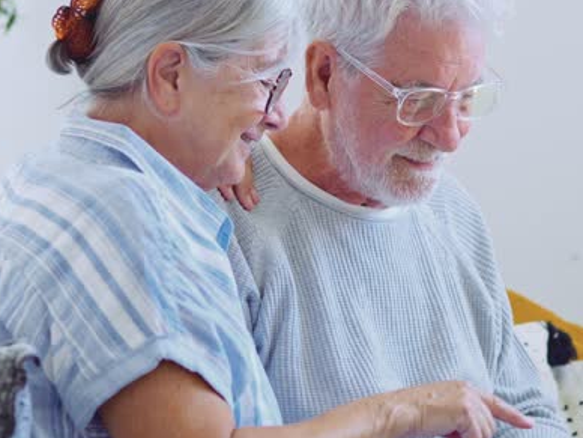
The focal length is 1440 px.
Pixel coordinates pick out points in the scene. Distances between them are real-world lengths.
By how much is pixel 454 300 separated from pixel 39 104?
1.55m

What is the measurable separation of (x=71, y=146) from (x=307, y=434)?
36 cm

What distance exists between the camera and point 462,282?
1.91 meters

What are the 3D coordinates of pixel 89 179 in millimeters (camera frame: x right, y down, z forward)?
(-182, -35, 1304)

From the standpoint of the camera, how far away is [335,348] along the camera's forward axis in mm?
1712

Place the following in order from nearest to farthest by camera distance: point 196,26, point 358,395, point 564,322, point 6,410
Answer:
point 6,410
point 196,26
point 358,395
point 564,322

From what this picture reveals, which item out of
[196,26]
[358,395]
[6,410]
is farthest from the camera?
[358,395]

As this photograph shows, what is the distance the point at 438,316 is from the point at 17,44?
166 centimetres

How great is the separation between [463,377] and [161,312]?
2.18 ft

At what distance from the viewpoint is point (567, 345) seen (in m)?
2.20

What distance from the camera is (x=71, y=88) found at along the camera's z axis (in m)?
3.14

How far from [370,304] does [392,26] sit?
0.34 metres

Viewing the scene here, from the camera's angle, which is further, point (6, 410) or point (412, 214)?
point (412, 214)

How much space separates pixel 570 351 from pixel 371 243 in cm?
52

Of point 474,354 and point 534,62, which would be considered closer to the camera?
point 474,354

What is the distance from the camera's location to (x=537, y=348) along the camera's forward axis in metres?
2.15

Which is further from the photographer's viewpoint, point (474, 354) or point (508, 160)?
point (508, 160)

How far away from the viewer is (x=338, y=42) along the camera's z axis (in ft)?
5.93

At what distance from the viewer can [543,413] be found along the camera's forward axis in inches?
76.3

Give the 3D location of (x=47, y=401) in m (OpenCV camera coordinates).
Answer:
(-0.21, 0.16, 1.27)

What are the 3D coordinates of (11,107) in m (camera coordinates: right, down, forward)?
(-0.62, -0.25, 3.20)

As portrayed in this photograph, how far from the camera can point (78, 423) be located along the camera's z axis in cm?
124

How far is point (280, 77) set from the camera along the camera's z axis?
149cm
